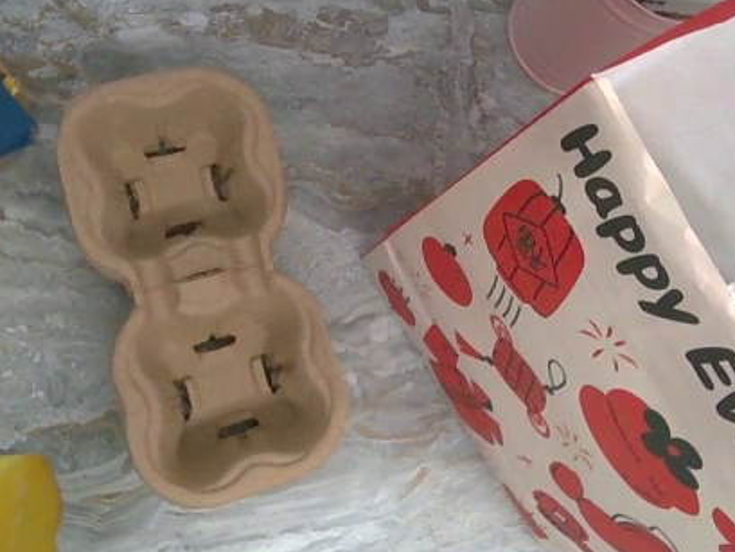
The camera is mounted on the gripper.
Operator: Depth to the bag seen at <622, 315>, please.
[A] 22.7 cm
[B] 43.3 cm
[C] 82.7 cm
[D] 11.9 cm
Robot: A
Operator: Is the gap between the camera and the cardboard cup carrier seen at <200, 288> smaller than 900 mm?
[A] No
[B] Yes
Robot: B
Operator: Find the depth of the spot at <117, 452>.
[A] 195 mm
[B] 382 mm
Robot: B
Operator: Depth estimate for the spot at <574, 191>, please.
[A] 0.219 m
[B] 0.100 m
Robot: A
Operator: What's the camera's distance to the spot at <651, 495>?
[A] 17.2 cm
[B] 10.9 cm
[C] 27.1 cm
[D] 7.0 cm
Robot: C
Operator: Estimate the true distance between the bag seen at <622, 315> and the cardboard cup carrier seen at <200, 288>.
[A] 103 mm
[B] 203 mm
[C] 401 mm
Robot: B
